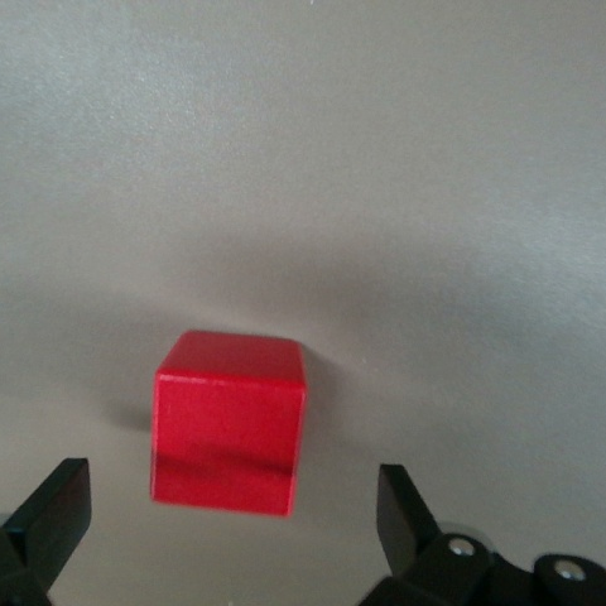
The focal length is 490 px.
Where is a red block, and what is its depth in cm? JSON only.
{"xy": [226, 423], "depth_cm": 16.0}
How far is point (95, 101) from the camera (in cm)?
18.5
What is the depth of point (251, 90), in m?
0.181
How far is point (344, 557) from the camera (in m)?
0.226
